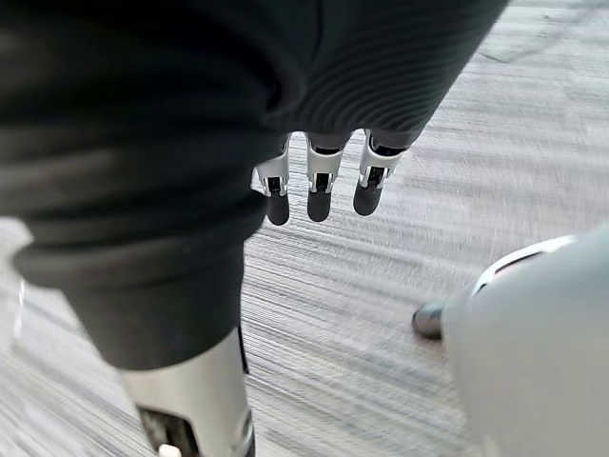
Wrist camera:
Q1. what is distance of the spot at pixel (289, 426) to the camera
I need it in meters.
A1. Somewhere near 0.52 meters.

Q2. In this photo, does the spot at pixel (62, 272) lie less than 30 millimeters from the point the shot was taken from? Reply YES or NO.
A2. NO

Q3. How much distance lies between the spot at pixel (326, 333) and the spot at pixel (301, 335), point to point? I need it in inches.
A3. It comes to 2 inches.

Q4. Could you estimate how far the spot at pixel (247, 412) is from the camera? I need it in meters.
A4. 0.08 meters.

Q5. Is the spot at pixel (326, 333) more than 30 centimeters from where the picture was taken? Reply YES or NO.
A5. YES

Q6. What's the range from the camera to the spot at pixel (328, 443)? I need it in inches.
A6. About 19 inches from the camera.

